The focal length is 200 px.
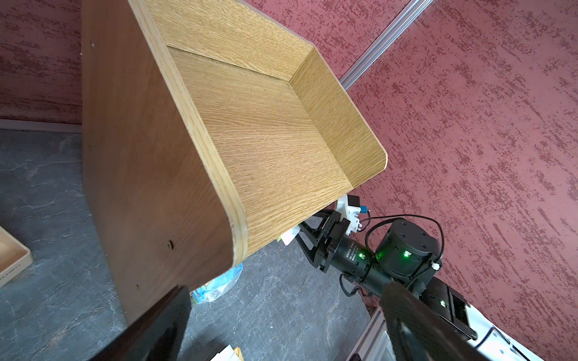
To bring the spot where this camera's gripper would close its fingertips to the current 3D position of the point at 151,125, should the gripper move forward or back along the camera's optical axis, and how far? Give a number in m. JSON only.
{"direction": "forward", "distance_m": 0.037}

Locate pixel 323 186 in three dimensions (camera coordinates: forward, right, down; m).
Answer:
(0.309, 0.055, 0.010)

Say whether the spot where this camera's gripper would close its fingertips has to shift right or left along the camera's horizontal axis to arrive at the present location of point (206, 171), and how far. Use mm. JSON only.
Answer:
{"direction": "left", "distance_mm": 40}

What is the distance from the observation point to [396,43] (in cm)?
65.8

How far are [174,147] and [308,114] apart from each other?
31.3 centimetres

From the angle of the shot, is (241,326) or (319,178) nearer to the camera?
(319,178)

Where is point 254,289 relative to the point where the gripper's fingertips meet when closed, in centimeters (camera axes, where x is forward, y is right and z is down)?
(41.0, -8.2, 20.7)

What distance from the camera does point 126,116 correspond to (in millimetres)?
158

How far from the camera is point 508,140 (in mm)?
515

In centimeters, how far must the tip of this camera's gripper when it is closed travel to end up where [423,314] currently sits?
5.4

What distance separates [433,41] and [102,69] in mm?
783

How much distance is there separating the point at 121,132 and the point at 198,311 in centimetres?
37.4

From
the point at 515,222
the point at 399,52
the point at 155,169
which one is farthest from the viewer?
the point at 399,52

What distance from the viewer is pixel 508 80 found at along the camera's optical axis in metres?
0.507

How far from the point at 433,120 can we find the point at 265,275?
64.8 centimetres

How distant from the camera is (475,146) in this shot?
55.5 centimetres

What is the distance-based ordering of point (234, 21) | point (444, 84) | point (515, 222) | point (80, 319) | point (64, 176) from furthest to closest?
point (444, 84) → point (515, 222) → point (64, 176) → point (80, 319) → point (234, 21)

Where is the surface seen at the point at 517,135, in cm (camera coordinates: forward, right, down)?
(50.3, 57.6, -10.3)

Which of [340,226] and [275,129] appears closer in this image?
[275,129]

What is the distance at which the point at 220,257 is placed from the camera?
4.22 inches

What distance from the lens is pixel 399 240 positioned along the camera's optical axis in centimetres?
28.0

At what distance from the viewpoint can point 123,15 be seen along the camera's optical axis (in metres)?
0.129

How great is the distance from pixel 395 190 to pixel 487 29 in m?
0.463

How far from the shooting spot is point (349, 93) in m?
0.773

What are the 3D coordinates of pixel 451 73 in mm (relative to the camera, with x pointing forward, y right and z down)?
(577, 469, -283)

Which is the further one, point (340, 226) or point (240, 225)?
point (340, 226)

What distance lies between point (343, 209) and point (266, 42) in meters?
0.306
